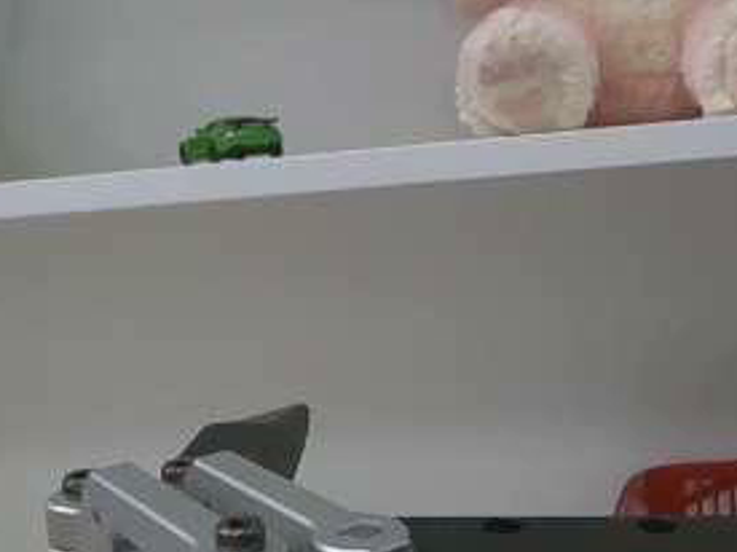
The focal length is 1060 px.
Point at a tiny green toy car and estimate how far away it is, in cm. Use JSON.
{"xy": [239, 135], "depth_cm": 56.2}
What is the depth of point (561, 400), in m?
0.73
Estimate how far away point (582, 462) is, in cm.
73.0
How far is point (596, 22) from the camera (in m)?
0.56
